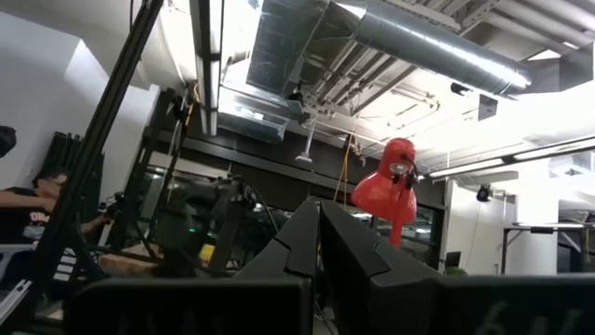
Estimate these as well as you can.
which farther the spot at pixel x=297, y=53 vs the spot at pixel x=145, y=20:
The spot at pixel x=297, y=53.
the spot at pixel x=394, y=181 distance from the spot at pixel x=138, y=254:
6ft.
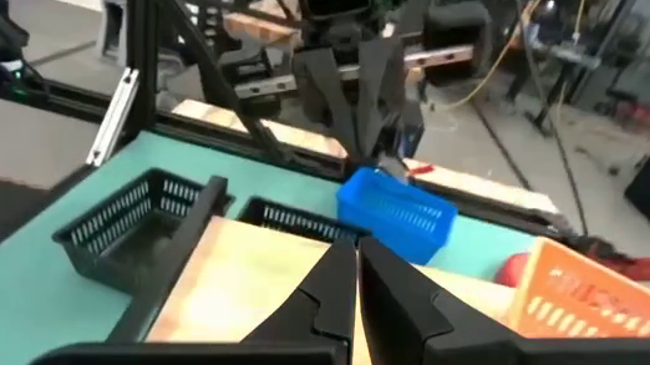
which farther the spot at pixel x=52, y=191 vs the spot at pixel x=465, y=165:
The spot at pixel x=465, y=165.
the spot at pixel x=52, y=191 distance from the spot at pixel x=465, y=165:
9ft.
